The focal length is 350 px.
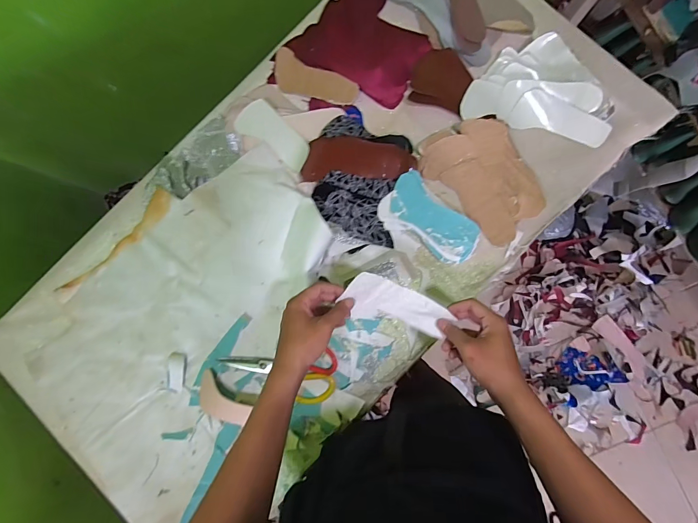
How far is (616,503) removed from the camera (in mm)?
335

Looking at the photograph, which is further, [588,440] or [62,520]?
[588,440]

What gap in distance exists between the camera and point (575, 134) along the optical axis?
62.4cm

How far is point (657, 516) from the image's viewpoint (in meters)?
1.256

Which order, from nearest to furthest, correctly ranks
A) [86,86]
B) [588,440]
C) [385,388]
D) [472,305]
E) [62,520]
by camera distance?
1. [472,305]
2. [385,388]
3. [62,520]
4. [86,86]
5. [588,440]

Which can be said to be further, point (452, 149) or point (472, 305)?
point (452, 149)

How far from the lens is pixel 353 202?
634 millimetres

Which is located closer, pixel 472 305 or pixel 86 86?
pixel 472 305

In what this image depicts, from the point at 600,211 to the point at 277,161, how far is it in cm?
127.7

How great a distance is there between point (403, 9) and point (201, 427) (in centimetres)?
84.8

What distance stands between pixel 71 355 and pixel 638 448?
1.768 metres

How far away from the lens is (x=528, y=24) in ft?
2.067

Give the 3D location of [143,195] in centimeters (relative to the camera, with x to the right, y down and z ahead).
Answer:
(-38.7, -12.4, 66.1)

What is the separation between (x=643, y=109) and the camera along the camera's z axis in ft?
2.030

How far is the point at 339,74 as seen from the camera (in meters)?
0.639

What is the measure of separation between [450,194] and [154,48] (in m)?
1.031

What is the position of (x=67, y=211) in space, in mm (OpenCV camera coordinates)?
(-908, -160, 1133)

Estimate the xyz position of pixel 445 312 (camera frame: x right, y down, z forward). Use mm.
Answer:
(135, 71, 489)

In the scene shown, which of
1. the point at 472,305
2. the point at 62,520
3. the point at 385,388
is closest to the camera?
the point at 472,305

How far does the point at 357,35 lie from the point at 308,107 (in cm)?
15.6

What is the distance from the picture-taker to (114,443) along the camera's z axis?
2.065ft

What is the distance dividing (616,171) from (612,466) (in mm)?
1086

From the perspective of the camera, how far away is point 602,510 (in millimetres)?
335
